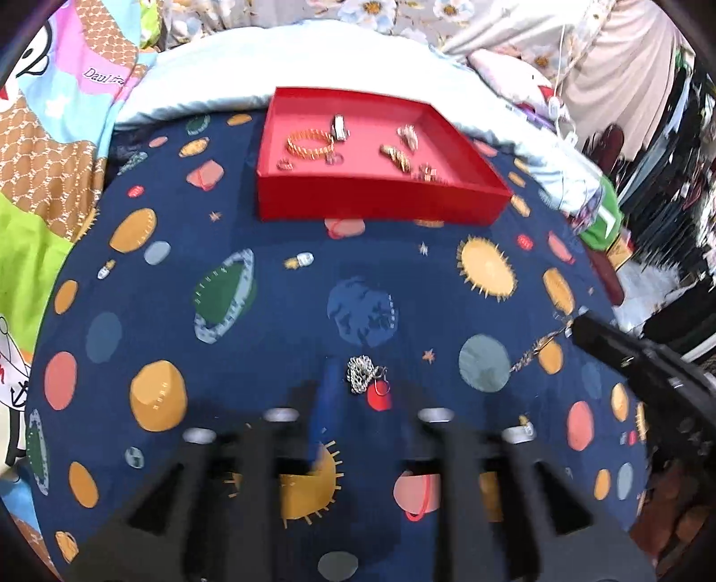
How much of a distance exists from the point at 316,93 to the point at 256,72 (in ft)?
0.573

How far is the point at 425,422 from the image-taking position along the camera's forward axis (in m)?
0.076

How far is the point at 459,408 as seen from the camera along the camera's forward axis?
0.560 ft

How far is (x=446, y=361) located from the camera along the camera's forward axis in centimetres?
18.8

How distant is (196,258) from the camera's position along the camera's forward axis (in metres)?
0.190

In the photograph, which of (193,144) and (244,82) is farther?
(244,82)

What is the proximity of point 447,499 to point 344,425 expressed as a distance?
0.114 metres

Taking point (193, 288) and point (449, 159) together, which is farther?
point (449, 159)

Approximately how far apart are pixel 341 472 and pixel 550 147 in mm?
808

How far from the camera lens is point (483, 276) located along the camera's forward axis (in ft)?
0.776

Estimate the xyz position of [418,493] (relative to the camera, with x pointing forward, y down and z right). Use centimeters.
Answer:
(13.5, 12.6, 3.7)

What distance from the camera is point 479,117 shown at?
43.7 centimetres

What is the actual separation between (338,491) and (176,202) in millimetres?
277

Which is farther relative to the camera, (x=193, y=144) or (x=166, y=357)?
(x=193, y=144)

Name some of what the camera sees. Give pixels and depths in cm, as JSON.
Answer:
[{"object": "space-print bedsheet", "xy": [251, 251], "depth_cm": 20.3}, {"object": "silver floral earring", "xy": [365, 378], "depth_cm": 17.1}]

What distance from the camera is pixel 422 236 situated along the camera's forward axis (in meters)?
0.246

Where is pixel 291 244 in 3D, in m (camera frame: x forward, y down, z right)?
(0.213, -0.037, -0.053)

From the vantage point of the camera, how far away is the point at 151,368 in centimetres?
14.0
